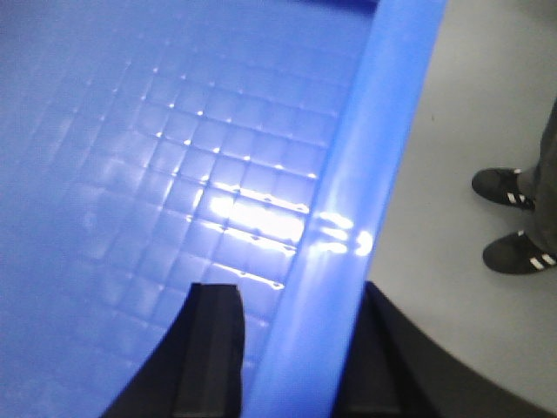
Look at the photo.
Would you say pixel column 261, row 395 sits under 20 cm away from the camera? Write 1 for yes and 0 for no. 1
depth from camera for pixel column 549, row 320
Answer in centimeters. 95 cm
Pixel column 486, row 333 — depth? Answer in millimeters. 951 mm
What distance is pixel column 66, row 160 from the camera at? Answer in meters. 0.28 m
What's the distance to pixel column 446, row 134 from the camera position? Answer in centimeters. 104 cm
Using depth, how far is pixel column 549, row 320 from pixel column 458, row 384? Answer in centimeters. 107 cm
